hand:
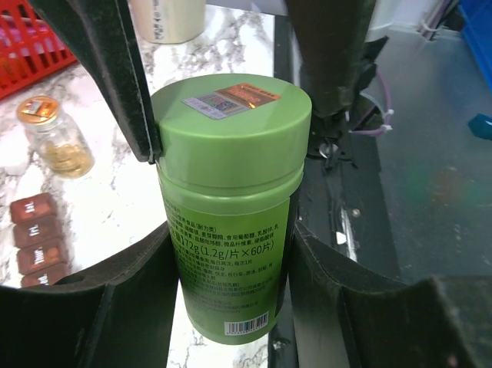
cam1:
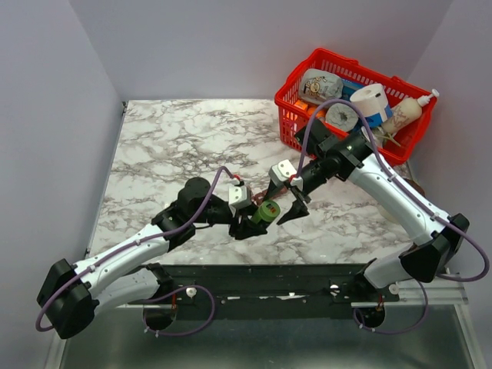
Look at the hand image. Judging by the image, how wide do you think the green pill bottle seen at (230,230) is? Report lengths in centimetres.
4.3
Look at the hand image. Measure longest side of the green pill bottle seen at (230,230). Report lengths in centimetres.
11.1
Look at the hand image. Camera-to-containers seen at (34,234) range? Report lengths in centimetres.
30.4
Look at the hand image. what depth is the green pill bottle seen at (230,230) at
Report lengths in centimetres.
9.0
